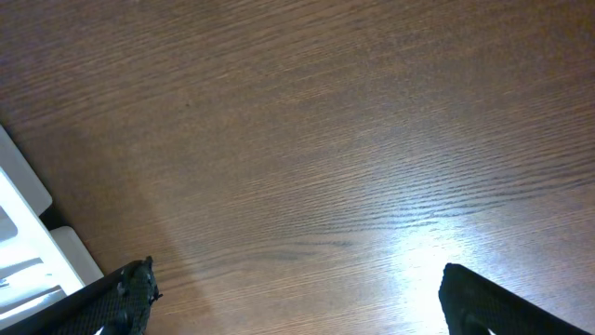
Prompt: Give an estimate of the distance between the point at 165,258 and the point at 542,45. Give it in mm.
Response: 354

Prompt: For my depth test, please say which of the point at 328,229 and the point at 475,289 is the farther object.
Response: point at 328,229

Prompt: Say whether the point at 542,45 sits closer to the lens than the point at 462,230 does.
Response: Yep.

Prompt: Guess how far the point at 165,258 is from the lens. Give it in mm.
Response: 281

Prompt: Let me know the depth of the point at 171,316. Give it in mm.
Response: 301

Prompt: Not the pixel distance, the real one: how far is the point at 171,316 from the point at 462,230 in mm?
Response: 290

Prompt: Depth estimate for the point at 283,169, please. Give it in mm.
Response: 252

